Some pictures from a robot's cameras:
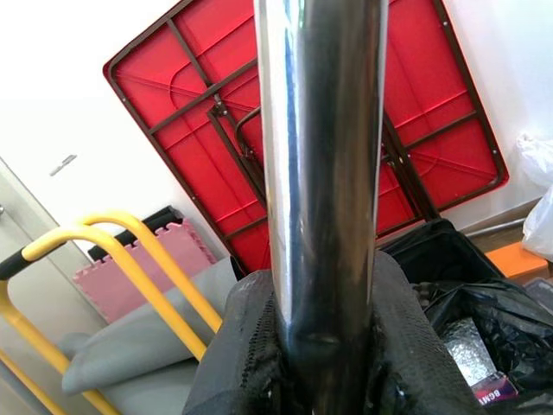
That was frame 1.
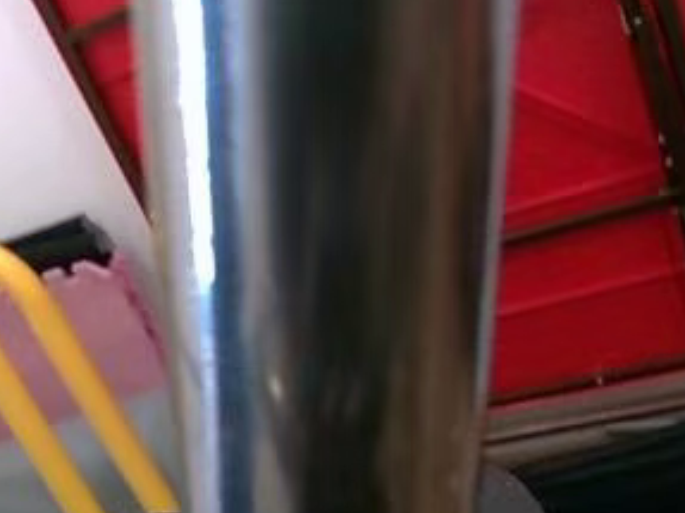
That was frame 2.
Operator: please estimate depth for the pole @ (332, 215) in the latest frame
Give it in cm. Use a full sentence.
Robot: The z-distance from the camera to the pole @ (332, 215) in the latest frame is 5.7 centimetres.
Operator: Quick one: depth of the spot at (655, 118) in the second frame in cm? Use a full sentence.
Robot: Looking through the camera, the spot at (655, 118) in the second frame is about 107.5 centimetres away.
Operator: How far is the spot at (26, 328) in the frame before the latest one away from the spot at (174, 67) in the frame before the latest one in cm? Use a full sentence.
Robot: The vector from the spot at (26, 328) in the frame before the latest one to the spot at (174, 67) in the frame before the latest one has a length of 87.9 centimetres.
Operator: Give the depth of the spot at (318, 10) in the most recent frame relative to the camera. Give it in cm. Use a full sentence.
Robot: The camera is separated from the spot at (318, 10) in the most recent frame by 5.3 centimetres.
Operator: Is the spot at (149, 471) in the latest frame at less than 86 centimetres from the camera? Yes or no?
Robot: no
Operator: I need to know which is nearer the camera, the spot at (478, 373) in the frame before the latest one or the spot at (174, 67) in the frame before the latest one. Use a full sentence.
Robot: When the spot at (478, 373) in the frame before the latest one and the spot at (174, 67) in the frame before the latest one are compared by distance to the camera, the closer is the spot at (478, 373) in the frame before the latest one.
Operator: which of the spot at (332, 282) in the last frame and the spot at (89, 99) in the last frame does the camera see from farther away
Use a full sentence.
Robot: Comparing the spot at (332, 282) in the last frame with the spot at (89, 99) in the last frame, the object at greater depth is the spot at (89, 99) in the last frame.
